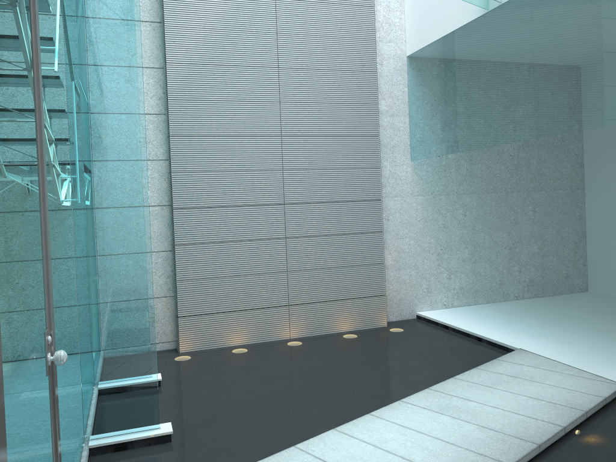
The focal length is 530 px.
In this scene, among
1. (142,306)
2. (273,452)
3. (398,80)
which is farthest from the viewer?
(398,80)

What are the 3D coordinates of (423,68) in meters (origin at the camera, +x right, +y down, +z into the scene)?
(1.13, -1.41, 5.20)

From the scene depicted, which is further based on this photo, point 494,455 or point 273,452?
point 273,452

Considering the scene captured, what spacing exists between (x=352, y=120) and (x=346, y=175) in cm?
53

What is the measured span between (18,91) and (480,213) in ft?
16.7

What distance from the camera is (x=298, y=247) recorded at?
16.1 feet

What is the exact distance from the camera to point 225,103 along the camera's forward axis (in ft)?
15.4

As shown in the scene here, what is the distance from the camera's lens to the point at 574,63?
3475 millimetres

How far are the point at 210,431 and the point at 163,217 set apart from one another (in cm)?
223

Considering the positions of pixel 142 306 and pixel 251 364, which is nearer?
pixel 142 306

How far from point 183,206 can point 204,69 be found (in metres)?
1.21

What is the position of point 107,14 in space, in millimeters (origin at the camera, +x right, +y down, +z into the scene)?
(-1044, -1035, 2782)

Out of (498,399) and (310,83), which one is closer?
(498,399)

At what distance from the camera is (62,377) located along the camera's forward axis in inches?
80.9

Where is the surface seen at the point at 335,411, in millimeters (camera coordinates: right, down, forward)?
(166, 1180, 3166)

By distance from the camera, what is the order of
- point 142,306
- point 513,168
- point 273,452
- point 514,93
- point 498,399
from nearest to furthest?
1. point 273,452
2. point 142,306
3. point 498,399
4. point 514,93
5. point 513,168

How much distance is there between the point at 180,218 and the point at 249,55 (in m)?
1.57

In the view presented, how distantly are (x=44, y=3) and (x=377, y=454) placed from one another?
2.39m

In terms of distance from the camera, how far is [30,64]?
5.54 feet

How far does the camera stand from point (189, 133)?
4597 mm

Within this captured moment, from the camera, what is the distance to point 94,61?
276 cm

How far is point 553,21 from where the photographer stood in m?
3.62

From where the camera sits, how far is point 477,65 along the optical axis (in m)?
4.41
